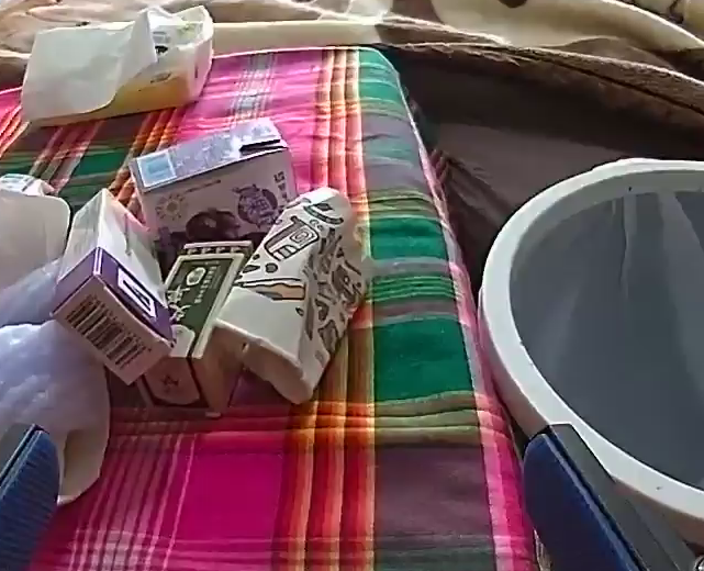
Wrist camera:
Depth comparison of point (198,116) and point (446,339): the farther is point (198,116).
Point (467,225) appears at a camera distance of 0.623 m.
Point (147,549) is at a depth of 0.194 m.
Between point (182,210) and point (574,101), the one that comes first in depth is point (182,210).
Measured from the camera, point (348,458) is 0.221 m away.
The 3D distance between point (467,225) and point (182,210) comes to 0.379 m.
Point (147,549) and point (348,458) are 0.072 m apart.
